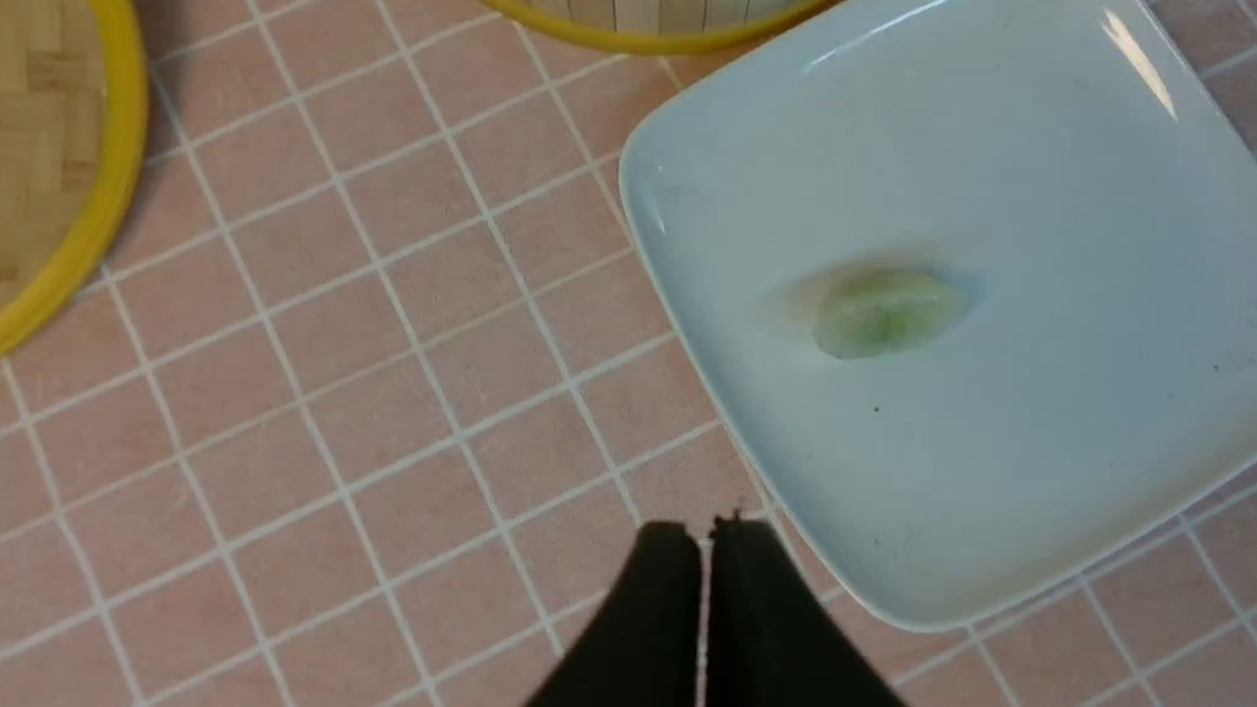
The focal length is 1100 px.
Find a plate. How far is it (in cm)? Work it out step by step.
Position in the image: (975, 133)
Endpoints: (820, 16), (1144, 531)
Span in the image = sqrt((1144 - 820)^2 + (531 - 16)^2) = 608 px
Real span: about 23.9 cm
Depth = focal length * real span / span in the image = 1100 * 23.9 / 608 = 43.2 cm
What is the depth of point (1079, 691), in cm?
42.1
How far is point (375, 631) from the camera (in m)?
0.410
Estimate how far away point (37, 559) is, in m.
0.410
